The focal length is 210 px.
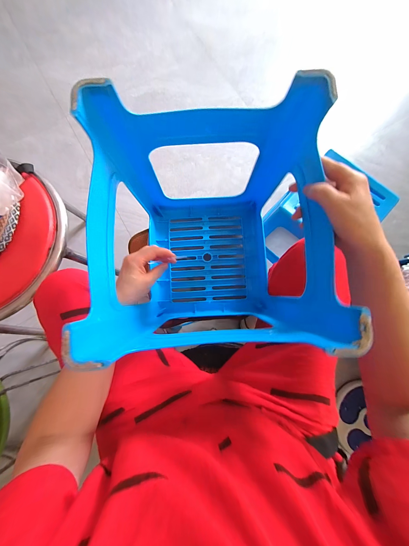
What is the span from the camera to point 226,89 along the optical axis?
3.458 ft

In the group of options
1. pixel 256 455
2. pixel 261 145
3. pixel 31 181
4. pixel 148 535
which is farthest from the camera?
pixel 31 181

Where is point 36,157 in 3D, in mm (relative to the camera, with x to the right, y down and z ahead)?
(-788, -543, 990)

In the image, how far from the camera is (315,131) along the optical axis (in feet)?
0.944

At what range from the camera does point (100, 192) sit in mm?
307

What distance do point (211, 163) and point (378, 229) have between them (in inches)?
35.11

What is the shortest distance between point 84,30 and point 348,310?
1.793 m

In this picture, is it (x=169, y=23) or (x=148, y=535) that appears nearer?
(x=148, y=535)

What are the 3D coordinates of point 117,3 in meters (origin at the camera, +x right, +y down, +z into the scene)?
(-0.493, -1.532, 1.200)

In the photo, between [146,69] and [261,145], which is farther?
[146,69]

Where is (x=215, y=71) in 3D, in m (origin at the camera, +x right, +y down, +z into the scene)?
(0.055, -1.030, 1.078)

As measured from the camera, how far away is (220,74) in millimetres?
1077

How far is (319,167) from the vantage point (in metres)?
0.295

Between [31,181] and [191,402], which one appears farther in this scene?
[31,181]

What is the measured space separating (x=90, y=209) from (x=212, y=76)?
1.221 metres

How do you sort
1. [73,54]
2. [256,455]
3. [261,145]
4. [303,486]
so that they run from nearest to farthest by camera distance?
[303,486] → [256,455] → [261,145] → [73,54]

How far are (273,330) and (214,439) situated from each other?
16.8 centimetres

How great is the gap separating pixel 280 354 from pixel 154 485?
27.9 cm

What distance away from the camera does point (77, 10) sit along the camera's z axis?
1.175 meters

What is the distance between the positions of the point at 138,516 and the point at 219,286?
0.396 meters

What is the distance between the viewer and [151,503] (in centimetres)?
19.7

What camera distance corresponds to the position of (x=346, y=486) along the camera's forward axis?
224 mm

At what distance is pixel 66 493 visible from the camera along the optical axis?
8.70 inches
